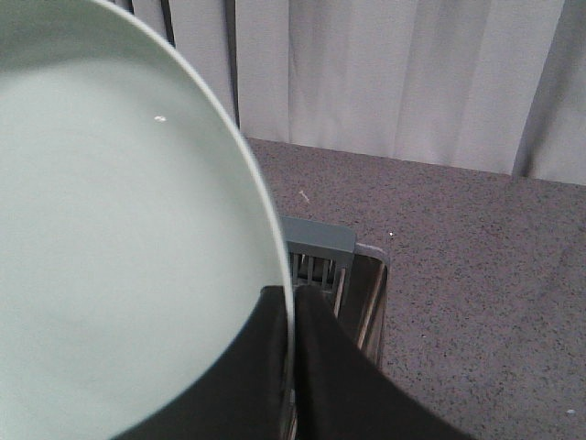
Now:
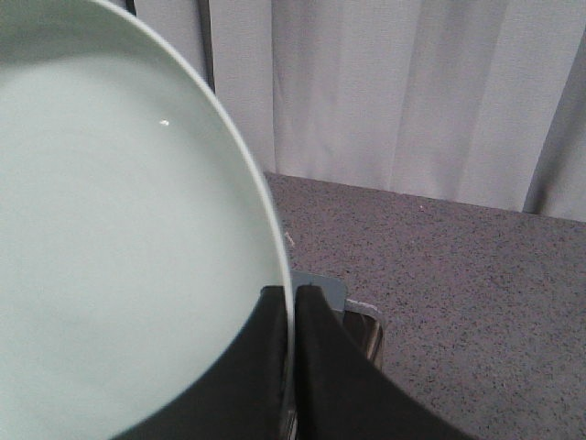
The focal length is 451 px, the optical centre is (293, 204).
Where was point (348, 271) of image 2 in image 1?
[357, 222]
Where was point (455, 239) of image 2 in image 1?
[451, 197]
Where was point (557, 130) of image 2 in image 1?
[540, 99]
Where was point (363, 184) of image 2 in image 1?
[368, 153]
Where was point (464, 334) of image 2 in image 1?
[458, 269]
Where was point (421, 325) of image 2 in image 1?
[421, 263]
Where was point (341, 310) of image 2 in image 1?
[351, 251]
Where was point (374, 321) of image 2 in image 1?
[380, 262]
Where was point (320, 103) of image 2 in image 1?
[330, 77]
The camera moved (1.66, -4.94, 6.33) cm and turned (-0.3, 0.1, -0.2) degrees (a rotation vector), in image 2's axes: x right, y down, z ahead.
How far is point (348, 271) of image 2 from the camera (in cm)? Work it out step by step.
Match in image 1: (357, 222)
Lens distortion: small
Corrected for the turn = (357, 222) rotated by (0.3, -0.1, 0.2) degrees = (356, 220)
Disparity in y = 220 - 271 = -51 px
Pixels from centre = 220 - 204 = 16 px
Depth = (focal length × move down - pixels from centre × move ahead) / disparity = (451 × (-4.94) - 16 × 6.33) / (-51) = (-2227.94 - 101.28) / (-51) = -2329.22 / (-51) = 45.7 cm
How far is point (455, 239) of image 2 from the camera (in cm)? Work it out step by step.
Match in image 1: (451, 197)
Lens distortion: small
Corrected for the turn = (451, 197) rotated by (0.3, -0.1, 0.2) degrees = (450, 195)
Disparity in y = 195 - 239 = -44 px
Pixels from centre = 195 - 204 = -9 px
Depth = (focal length × move down - pixels from centre × move ahead) / disparity = (451 × (-4.94) - (-9) × 6.33) / (-44) = (-2227.94 - (-56.97)) / (-44) = -2170.97 / (-44) = 49.3 cm
